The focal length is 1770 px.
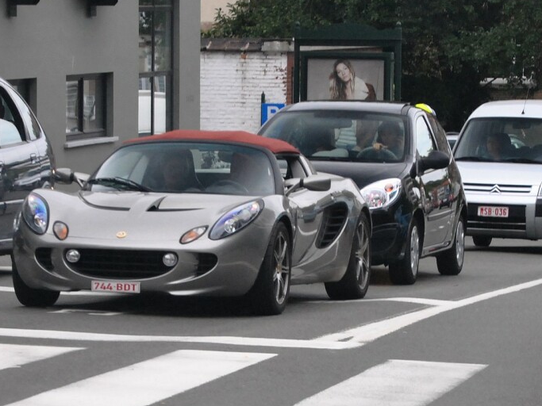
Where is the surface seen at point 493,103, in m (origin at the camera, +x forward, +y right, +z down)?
(24.77, 3.10, -1.39)

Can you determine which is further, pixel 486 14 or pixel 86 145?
pixel 486 14

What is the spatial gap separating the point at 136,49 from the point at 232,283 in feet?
83.2

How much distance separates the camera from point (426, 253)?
16866mm

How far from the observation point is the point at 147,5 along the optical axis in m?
37.3

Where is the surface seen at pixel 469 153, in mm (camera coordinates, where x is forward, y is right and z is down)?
(24271, 2706, -676)

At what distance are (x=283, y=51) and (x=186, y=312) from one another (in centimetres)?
2963

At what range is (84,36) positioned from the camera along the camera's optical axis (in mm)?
33751

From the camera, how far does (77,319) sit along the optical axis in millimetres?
11113

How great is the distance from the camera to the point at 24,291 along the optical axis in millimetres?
11755

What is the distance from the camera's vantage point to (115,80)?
35.5 metres

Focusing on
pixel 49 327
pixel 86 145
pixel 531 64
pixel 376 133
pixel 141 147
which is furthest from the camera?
pixel 531 64

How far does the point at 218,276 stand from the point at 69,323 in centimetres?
106

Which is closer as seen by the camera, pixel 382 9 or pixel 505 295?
pixel 505 295

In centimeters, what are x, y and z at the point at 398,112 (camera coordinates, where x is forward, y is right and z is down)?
(1685, 121, -86)

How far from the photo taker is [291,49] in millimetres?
40804

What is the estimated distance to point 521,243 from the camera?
27.4m

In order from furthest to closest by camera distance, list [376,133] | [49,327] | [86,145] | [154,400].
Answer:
[86,145], [376,133], [49,327], [154,400]

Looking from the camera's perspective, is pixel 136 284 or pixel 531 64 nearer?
pixel 136 284

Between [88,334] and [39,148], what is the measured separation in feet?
18.5

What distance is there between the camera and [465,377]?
893 centimetres

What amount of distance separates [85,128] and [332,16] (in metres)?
12.3

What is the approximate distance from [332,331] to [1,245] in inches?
178
